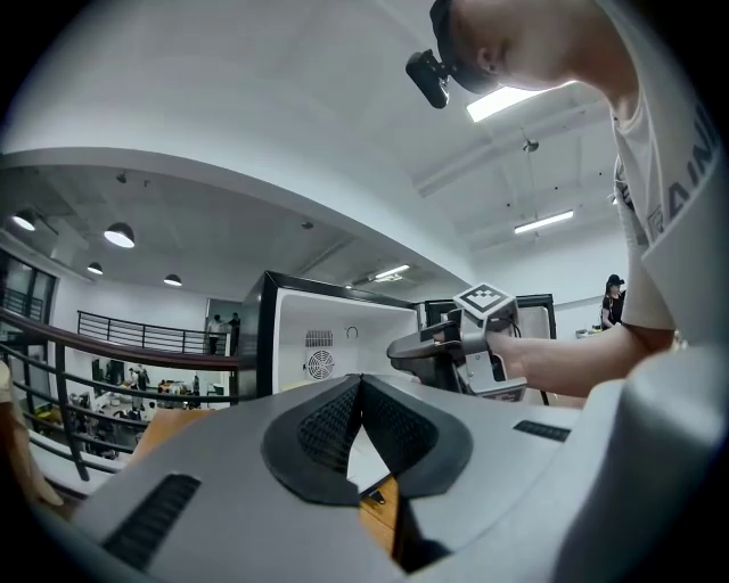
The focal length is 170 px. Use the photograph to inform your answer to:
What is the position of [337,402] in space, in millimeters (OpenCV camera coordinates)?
(-12, 59, 80)

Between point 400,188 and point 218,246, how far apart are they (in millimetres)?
3840

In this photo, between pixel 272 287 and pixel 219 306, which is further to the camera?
pixel 219 306

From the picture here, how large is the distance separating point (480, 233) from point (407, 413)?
15.959 ft

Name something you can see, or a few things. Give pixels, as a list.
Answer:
- table (381, 519)

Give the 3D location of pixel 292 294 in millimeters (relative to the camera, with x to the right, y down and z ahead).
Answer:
(-101, 6, 244)

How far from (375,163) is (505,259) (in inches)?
158.25

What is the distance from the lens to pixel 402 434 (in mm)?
67

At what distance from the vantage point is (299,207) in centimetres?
133.5

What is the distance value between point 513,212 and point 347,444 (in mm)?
4618

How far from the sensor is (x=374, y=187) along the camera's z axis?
1896mm

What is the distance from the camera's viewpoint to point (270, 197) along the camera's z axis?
1.181m

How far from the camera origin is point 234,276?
418.2 cm

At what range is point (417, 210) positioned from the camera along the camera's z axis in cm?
252.6

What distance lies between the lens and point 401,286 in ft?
17.965

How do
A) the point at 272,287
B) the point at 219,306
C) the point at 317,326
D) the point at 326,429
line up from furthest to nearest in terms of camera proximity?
the point at 219,306 → the point at 317,326 → the point at 272,287 → the point at 326,429

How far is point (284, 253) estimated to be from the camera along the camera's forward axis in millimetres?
3777

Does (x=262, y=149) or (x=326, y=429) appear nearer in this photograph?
(x=326, y=429)
